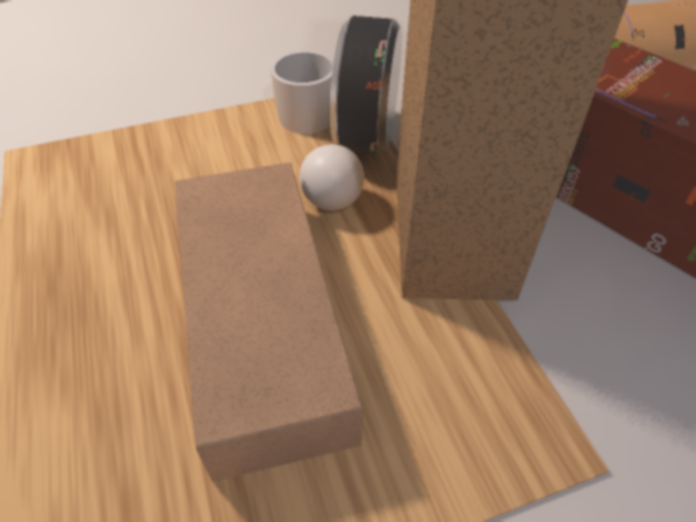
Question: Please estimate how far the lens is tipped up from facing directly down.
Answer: 41 deg.

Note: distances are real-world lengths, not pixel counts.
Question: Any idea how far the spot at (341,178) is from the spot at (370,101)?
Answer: 50 millimeters.

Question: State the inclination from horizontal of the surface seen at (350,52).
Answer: 32 deg.

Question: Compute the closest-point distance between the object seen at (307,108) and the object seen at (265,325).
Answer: 75 millimeters.

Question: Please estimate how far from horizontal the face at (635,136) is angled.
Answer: 90 deg.

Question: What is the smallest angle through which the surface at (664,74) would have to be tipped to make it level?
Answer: 0 deg.

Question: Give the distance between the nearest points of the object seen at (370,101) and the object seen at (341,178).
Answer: 9 millimeters.

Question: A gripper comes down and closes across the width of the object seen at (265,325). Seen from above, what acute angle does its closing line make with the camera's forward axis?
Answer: 76 deg.

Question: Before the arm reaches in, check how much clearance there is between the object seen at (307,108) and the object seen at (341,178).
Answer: 52 millimeters.

